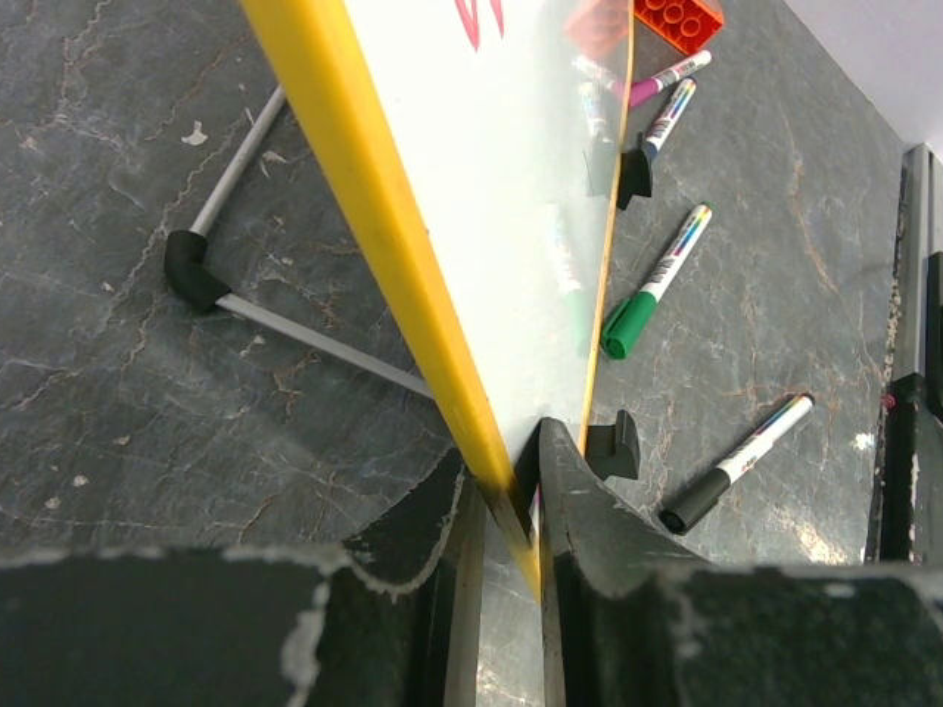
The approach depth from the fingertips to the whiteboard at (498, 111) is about 0.3 in.
